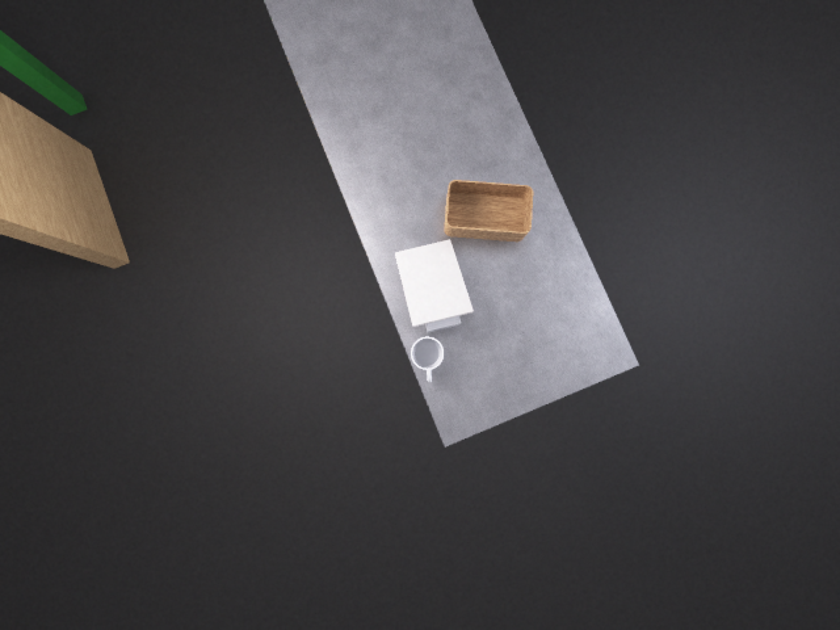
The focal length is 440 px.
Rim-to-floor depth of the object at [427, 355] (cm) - 5.7 cm
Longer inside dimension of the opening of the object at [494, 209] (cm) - 19.6 cm
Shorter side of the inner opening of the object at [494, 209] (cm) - 11.1 cm
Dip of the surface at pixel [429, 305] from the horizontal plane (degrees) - 21 degrees
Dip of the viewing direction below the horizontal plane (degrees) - 84 degrees
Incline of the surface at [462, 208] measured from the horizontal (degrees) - 0 degrees
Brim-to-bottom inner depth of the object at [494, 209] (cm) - 7.0 cm
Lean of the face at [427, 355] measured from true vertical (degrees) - 90 degrees
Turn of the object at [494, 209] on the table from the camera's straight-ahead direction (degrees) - 85 degrees
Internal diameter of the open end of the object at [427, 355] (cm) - 7.0 cm
